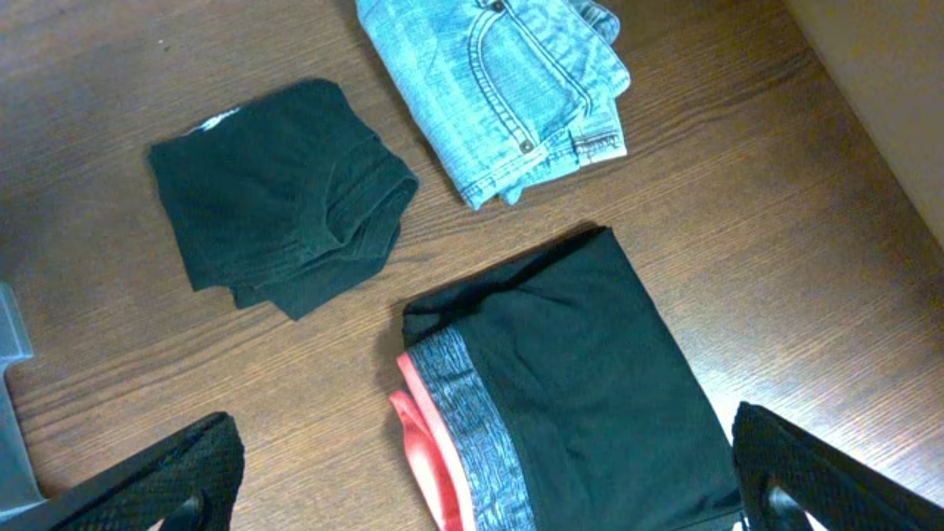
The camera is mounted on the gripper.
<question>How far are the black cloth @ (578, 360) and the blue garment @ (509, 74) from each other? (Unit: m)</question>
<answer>roughly 0.213 meters</answer>
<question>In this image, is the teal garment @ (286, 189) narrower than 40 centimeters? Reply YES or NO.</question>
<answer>YES</answer>
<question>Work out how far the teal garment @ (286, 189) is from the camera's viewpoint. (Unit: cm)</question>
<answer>It's about 33.7 centimeters away.</answer>
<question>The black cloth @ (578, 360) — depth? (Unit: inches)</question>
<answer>The black cloth @ (578, 360) sits about 13.3 inches away.</answer>
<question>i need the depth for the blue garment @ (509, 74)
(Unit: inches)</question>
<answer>About 13.8 inches.</answer>
